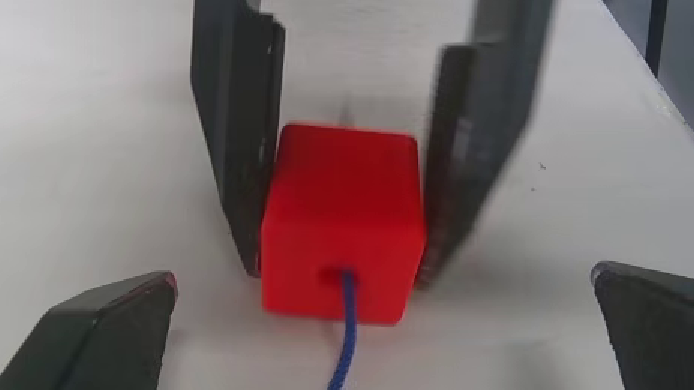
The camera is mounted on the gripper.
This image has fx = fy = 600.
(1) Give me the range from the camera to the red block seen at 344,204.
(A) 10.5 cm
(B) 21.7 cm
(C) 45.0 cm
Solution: (A) 10.5 cm
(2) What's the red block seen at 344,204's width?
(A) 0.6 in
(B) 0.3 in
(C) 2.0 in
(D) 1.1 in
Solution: (D) 1.1 in
